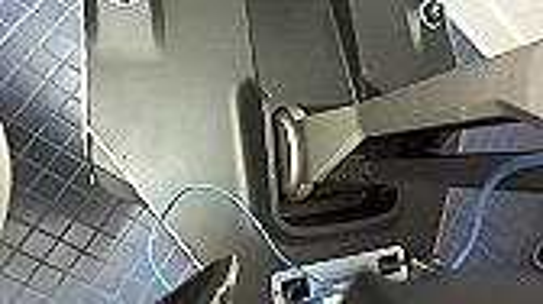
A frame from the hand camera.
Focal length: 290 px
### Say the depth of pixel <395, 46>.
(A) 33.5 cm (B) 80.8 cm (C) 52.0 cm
C

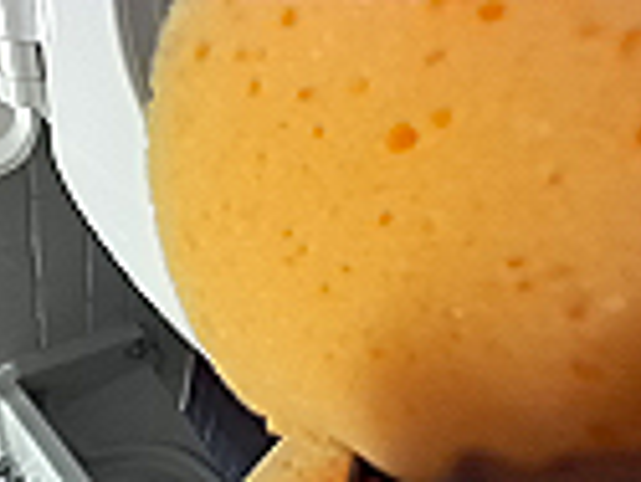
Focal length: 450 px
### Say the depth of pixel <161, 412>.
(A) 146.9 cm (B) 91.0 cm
B

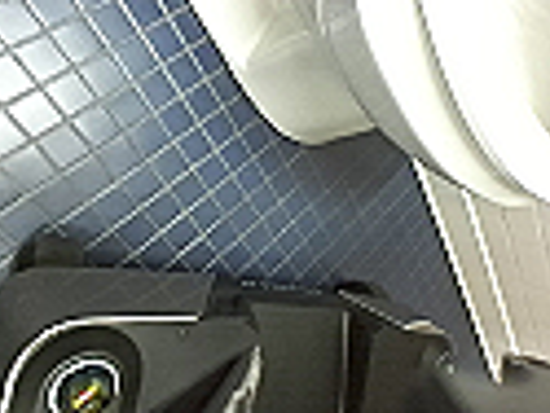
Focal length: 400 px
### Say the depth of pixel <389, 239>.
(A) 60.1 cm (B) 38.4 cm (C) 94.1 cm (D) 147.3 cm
C

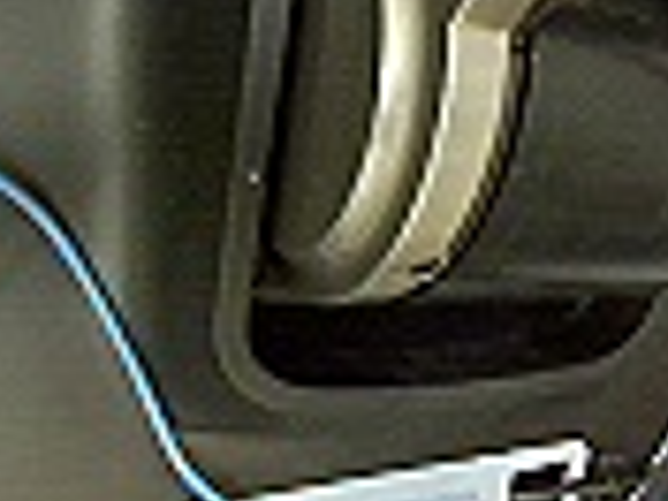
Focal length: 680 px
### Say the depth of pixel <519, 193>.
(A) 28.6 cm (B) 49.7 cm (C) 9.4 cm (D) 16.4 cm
D

